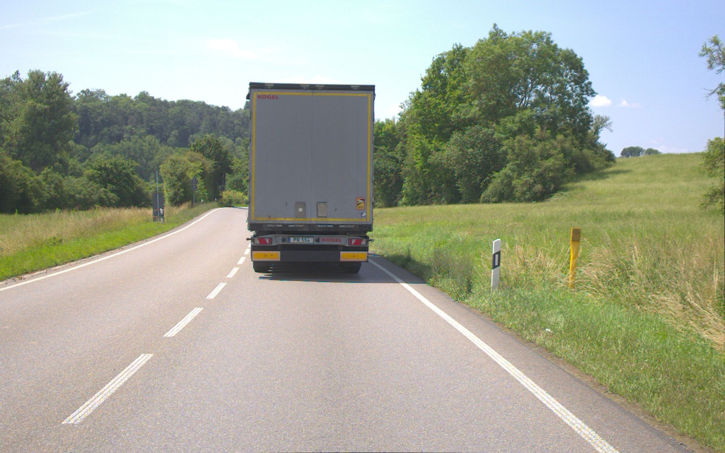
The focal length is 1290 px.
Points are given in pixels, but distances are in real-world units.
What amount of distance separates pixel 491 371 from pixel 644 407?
88.8 inches

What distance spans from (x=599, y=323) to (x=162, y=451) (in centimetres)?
848

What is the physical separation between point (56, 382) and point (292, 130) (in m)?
15.0

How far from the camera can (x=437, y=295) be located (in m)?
22.4

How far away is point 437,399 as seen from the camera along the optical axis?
10381 millimetres

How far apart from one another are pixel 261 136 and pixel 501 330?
10355mm

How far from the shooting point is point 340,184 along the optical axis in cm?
2562

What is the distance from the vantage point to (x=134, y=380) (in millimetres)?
11172

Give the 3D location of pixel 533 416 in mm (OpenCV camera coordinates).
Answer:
(1270, 1417, 9495)

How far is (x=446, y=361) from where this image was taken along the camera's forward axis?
13.0 m

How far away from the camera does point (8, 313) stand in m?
17.3

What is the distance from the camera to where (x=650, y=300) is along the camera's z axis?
56.2 ft

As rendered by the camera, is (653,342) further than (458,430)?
Yes

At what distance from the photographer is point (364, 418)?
9.18 metres

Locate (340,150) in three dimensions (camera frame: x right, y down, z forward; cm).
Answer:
(-40, -141, 2560)

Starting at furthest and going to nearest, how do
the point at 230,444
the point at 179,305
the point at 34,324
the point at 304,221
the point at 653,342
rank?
the point at 304,221 → the point at 179,305 → the point at 34,324 → the point at 653,342 → the point at 230,444

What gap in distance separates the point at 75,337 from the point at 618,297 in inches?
304

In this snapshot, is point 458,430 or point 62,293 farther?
point 62,293

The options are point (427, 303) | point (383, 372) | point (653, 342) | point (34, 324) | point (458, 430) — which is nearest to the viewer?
point (458, 430)

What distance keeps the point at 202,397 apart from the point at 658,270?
9.24 metres

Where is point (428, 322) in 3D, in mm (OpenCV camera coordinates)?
(910, 1316, 17095)

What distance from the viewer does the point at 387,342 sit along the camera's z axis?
47.9 ft

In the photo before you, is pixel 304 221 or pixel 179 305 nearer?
pixel 179 305
